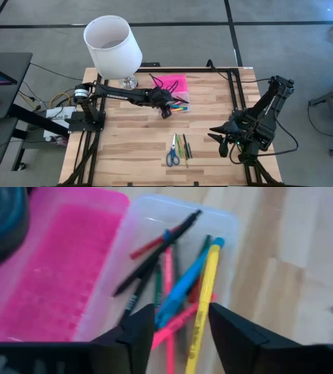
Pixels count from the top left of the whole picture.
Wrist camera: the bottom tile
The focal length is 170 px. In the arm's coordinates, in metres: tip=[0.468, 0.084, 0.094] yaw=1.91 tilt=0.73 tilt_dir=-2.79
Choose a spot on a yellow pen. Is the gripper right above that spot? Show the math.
Yellow pen: pixel (202, 304)
Spot straight below the gripper: (178, 325)
Error right in the image: about 0.026 m
Error up in the image: about 0.024 m
Image right, in the arm's axes = (cos(yaw), sin(yaw)) = (cos(1.91), sin(1.91)) = (-0.333, 0.943)
Image up, in the arm's axes = (-sin(yaw), cos(yaw)) = (-0.943, -0.333)
Move = error right * image right + error up * image up = 0.026 * (-0.333, 0.943) + 0.024 * (-0.943, -0.333) = (-0.031, 0.017) m
Goal = tip + move = (0.468, 0.084) + (-0.031, 0.017) = (0.437, 0.101) m
Distance to move = sqrt((-0.031)^2 + 0.017^2) = 0.035 m
Lined up (within 0.02 m)? 0.035 >= 0.02, so no
